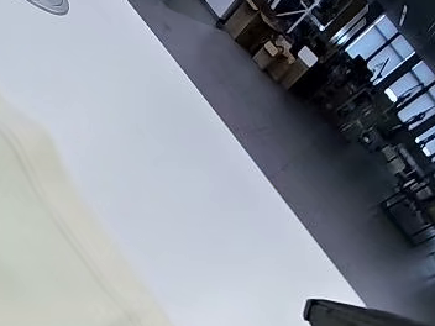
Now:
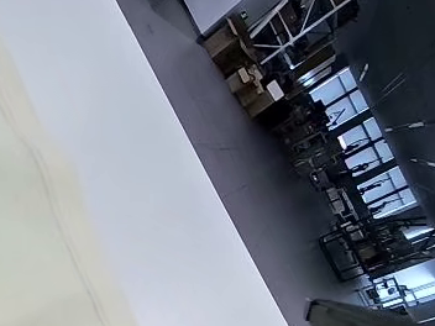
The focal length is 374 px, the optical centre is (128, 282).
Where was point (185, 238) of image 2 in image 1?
[260, 246]
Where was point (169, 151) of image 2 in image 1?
[228, 162]
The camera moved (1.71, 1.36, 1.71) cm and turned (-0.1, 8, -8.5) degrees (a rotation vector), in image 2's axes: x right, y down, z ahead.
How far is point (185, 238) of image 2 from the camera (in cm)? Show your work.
Match in image 1: (260, 246)
Lens distortion: small
With the camera's turn undone = (260, 246) rotated by (0.1, -8, 8.5) degrees = (208, 262)
Disparity in y = 262 − 238 = 24 px
Pixels from centre = 262 − 282 = -20 px
Depth = (focal length × move down − pixels from centre × move ahead) ÷ disparity = (374 × 1.36 − (-20) × 1.71) ÷ 24 = (508.64 − (-34.2)) ÷ 24 = 542.84 ÷ 24 = 22.6 cm
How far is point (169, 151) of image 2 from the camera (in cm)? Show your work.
Match in image 1: (228, 162)
Lens distortion: small
With the camera's turn undone = (228, 162) rotated by (0.1, -8, 8.5) degrees = (190, 177)
Disparity in y = 177 − 151 = 26 px
Pixels from centre = 177 − 282 = -105 px
Depth = (focal length × move down − pixels from centre × move ahead) ÷ disparity = (374 × 1.36 − (-105) × 1.71) ÷ 26 = (508.64 − (-179.55)) ÷ 26 = 688.19 ÷ 26 = 26.5 cm
